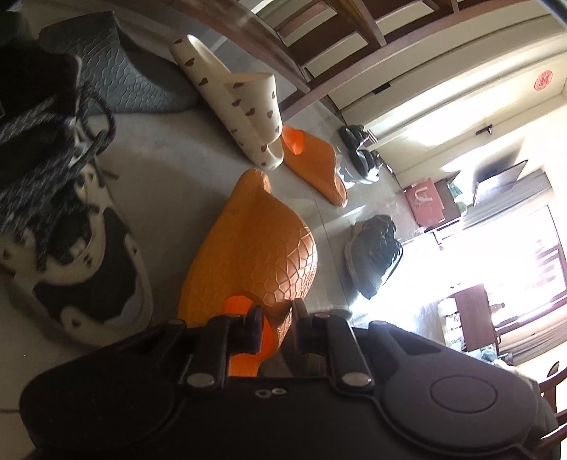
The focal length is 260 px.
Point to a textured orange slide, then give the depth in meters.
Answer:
(259, 244), 0.156 meters

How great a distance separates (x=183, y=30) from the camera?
0.348 metres

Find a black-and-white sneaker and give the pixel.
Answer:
[82, 248]

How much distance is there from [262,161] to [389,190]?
1167 mm

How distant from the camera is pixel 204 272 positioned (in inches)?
5.58

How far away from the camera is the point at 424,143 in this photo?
158.9 cm

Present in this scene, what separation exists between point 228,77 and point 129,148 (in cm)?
16.3

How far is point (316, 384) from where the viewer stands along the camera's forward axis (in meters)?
0.061

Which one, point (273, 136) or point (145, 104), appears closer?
point (145, 104)

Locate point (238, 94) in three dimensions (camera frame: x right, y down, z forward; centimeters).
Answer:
(-5.4, -18.9, 29.6)

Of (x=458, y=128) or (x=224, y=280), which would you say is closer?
(x=224, y=280)

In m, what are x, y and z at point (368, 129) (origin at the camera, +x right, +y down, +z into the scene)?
(0.440, -0.566, 1.185)

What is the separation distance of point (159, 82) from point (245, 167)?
0.525 feet

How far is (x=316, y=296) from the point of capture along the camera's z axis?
13.95 inches

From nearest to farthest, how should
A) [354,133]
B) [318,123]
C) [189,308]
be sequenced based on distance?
[189,308]
[318,123]
[354,133]

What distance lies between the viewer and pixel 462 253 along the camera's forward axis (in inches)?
101.80

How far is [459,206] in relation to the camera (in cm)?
191.4

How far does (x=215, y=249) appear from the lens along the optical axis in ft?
0.500

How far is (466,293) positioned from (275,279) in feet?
8.150
